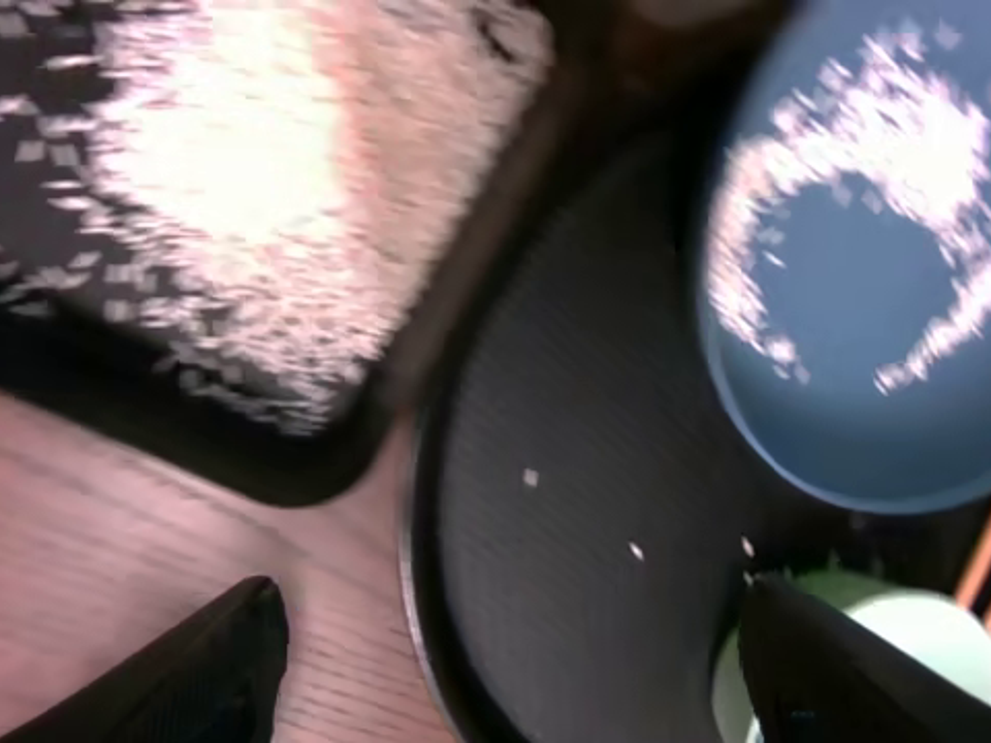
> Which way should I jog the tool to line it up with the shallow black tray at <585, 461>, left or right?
right
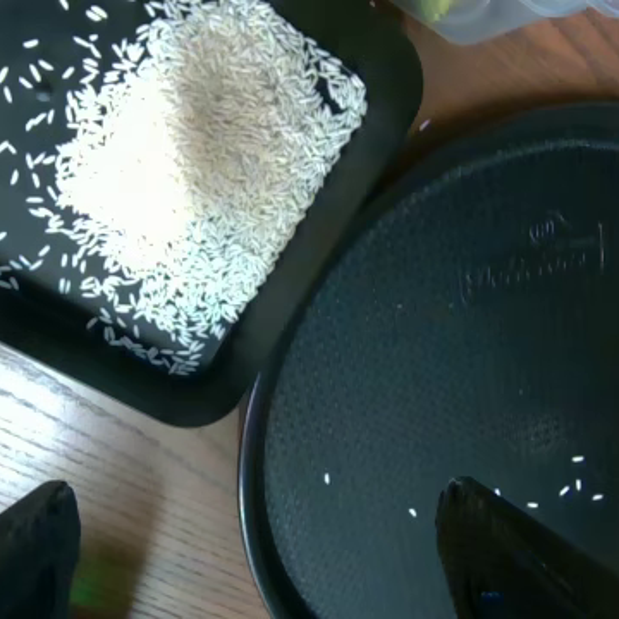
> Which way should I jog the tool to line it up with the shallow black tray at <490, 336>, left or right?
right
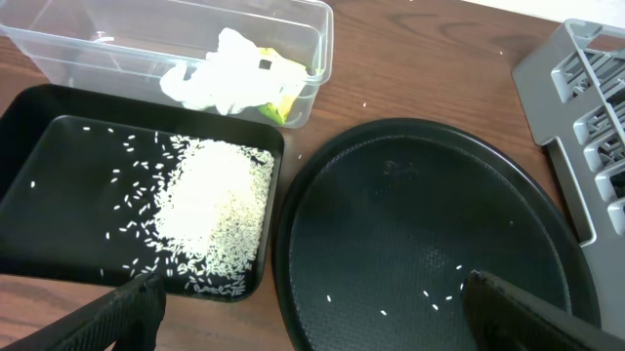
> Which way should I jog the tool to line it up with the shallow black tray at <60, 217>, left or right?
left
